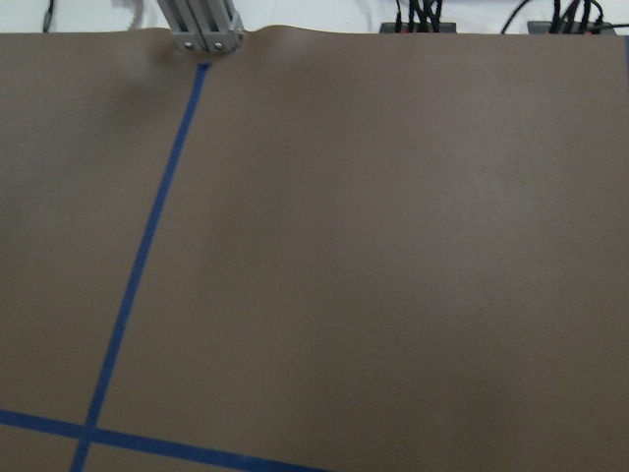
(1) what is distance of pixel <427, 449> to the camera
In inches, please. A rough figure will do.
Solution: 12 inches.
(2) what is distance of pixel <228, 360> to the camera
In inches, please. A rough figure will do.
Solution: 14 inches.
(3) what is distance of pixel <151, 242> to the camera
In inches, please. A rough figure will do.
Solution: 16 inches.
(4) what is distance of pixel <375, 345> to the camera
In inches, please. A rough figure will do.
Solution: 13 inches.
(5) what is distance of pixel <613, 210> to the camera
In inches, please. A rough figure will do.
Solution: 14 inches.
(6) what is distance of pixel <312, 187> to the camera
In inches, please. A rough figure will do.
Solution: 16 inches.
